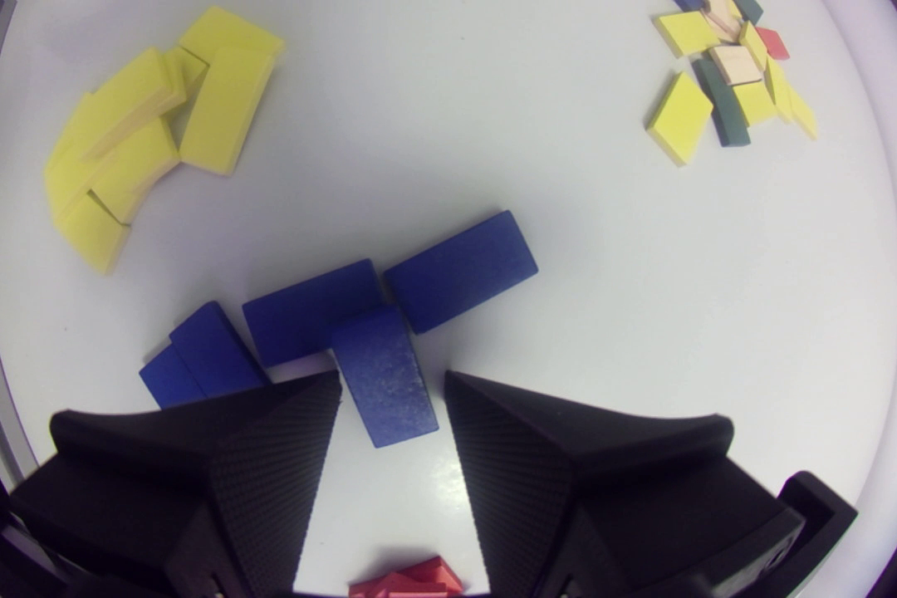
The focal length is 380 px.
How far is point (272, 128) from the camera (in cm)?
11.3
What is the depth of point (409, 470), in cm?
11.7
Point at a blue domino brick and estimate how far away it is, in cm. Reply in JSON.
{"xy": [476, 264], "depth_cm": 10.9}
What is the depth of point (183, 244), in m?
0.114
